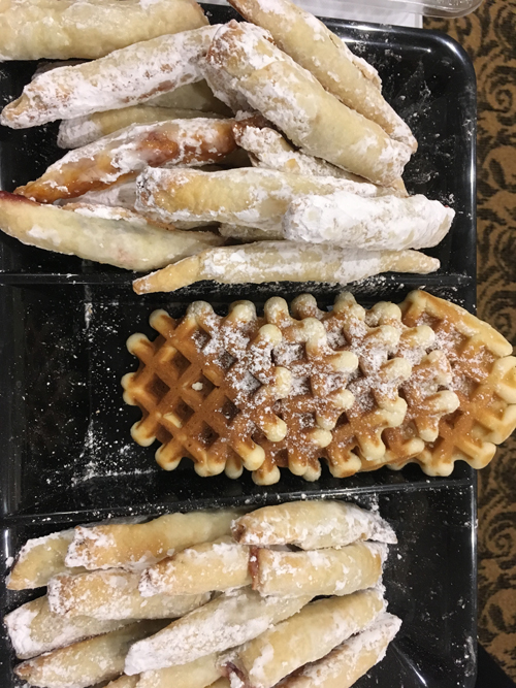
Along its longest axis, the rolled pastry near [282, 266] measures 0.119 metres.
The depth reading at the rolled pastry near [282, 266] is 0.283 metres.
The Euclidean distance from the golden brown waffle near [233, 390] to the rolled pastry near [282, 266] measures 0.058 metres.
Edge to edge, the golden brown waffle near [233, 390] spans 0.075 metres.
